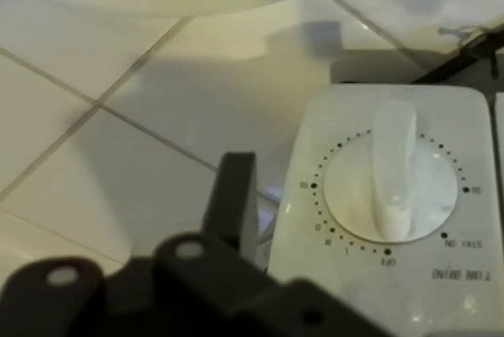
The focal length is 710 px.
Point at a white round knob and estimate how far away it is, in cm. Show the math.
Pixel: (392, 194)
Opposite edges: (352, 140), (438, 227)
Size in the image = √((438 - 352)² + (227 - 140)²) = 122 px
Physical size ≈ 3.4 cm
Depth = focal length × physical size / size in the image = 710 × 3.4 / 122 = 19.8 cm
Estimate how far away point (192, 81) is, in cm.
28.5
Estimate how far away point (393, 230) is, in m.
0.192
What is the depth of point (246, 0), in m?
0.223
